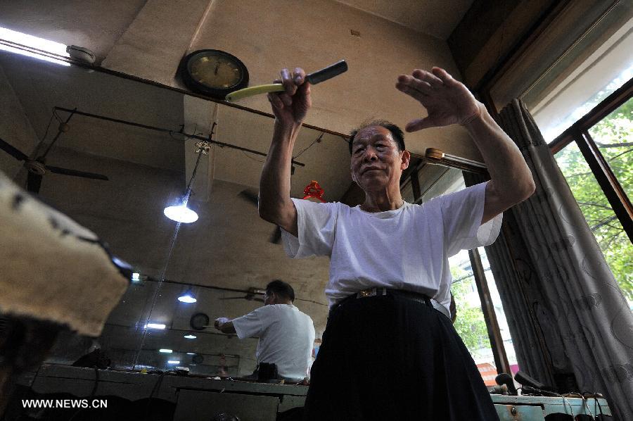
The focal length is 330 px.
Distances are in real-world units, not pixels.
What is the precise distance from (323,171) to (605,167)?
6.34ft

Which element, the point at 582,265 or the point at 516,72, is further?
the point at 516,72

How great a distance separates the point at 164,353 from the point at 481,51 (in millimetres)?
3538

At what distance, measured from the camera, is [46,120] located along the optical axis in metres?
1.85

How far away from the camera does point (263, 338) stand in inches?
84.0

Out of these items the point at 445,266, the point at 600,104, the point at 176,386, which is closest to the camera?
the point at 445,266

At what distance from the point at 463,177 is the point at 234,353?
230 centimetres

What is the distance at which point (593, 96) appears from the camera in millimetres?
2365

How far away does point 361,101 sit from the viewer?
2.63 meters

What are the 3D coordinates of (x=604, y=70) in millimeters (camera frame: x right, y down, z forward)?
(2051, -994, 2318)

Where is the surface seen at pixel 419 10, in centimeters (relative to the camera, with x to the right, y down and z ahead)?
(104, -201, 328)

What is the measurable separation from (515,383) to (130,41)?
3.56 meters

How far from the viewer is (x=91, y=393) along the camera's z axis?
1.15 metres

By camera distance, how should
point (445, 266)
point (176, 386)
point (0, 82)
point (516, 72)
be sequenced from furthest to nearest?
point (516, 72), point (0, 82), point (176, 386), point (445, 266)

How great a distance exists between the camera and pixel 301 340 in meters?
2.18

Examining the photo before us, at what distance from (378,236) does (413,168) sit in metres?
2.15

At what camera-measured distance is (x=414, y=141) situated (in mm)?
2650

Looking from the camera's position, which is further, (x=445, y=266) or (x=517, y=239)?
(x=517, y=239)

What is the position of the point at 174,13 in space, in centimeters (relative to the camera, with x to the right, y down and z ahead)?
(-96, -134, 221)

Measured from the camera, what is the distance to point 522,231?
7.58ft

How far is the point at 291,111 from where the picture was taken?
88 cm

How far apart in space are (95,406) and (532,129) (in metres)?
2.93

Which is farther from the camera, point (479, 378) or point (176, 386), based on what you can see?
point (176, 386)
